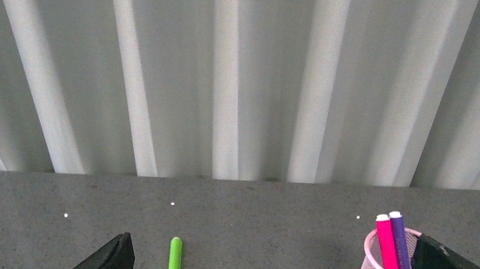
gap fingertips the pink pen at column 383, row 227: 11.5 inches.
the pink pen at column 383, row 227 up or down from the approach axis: Down.
